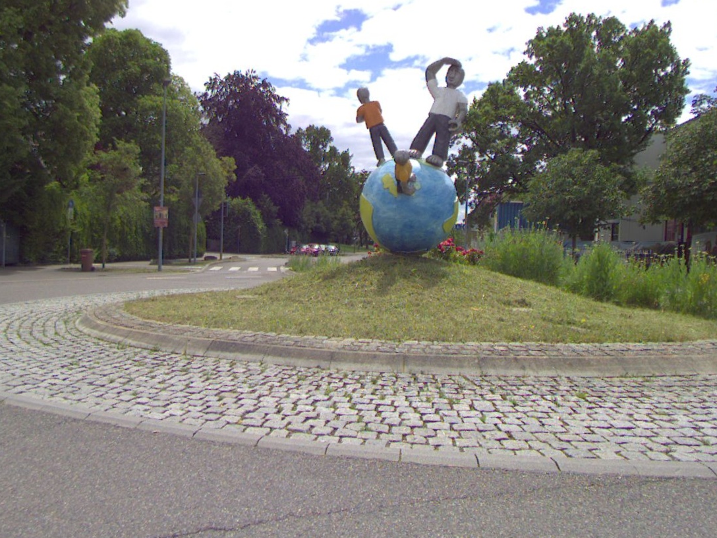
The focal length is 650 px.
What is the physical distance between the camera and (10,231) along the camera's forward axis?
27.6 metres

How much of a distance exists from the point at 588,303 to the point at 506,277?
138cm

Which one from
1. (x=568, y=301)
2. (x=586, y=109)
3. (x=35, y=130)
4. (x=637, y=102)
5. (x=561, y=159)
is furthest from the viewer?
(x=637, y=102)

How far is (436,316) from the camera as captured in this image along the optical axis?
867 centimetres

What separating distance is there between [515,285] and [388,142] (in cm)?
362

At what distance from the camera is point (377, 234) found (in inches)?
483

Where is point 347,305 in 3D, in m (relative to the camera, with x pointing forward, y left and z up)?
(9.41, 0.18, -0.50)

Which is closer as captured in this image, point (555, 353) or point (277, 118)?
point (555, 353)

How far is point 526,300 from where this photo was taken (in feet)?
33.7

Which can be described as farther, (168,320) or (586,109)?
(586,109)

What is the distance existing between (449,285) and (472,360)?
353cm

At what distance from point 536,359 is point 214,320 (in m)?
4.02

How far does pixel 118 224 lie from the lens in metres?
36.8

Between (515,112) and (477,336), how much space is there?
41.0 metres

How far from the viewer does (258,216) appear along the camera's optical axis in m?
70.8

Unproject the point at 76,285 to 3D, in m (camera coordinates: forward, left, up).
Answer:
(17.41, 7.92, -0.48)

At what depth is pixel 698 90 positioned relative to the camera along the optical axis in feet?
91.3

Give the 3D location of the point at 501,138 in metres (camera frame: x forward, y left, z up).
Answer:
(45.67, -9.62, 8.58)

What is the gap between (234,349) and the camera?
23.7 feet

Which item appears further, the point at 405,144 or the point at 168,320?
the point at 405,144

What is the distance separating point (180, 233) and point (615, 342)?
4222 centimetres

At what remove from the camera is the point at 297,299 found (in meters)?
9.83

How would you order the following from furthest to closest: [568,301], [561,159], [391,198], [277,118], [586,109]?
1. [277,118]
2. [586,109]
3. [561,159]
4. [391,198]
5. [568,301]
